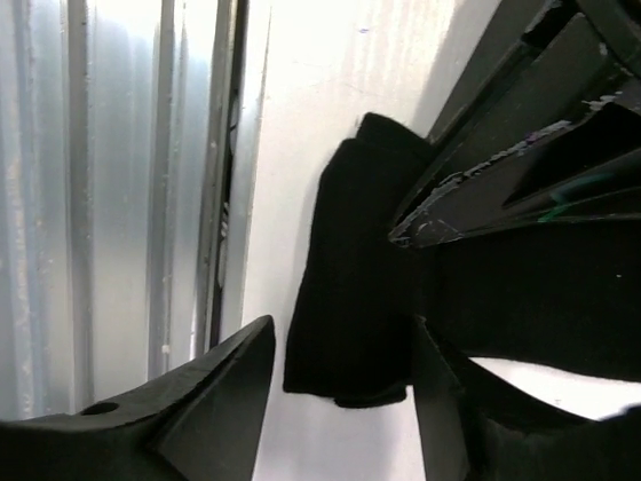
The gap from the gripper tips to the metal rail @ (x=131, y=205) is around 8.9 cm.
